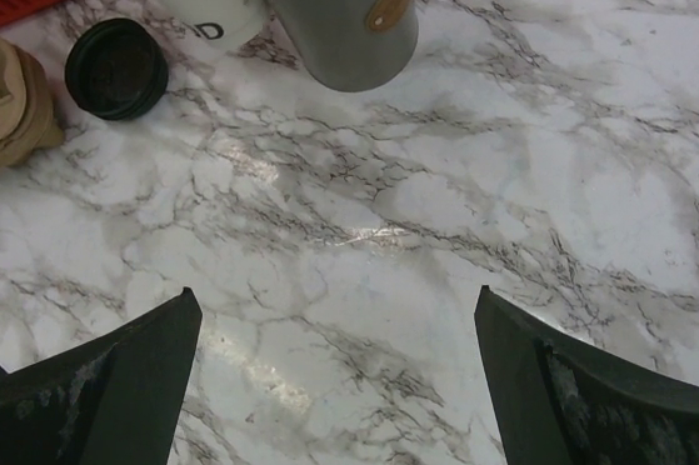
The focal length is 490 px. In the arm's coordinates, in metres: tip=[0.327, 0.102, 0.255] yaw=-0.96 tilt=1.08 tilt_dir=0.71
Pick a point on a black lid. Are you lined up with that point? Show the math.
Black lid: pixel (118, 71)
Where the gripper would land if lowered vertically: (409, 328)
Offset right in the image ≈ -0.261 m
Offset up in the image ≈ 0.240 m
Image right, in the arm's axes = (cos(yaw), sin(yaw)) = (cos(-0.96), sin(-0.96)) = (0.574, -0.819)
Image up, in the arm's axes = (-sin(yaw), cos(yaw)) = (0.819, 0.574)
Move = offset right * image right + offset up * image up = -0.261 * (0.574, -0.819) + 0.240 * (0.819, 0.574) = (0.047, 0.352) m
Goal = tip + move = (0.327, 0.102) + (0.047, 0.352) = (0.374, 0.454) m
Length of the move = sqrt(0.047^2 + 0.352^2) = 0.355 m
Lined up (within 0.02 m)? 0.355 >= 0.02, so no
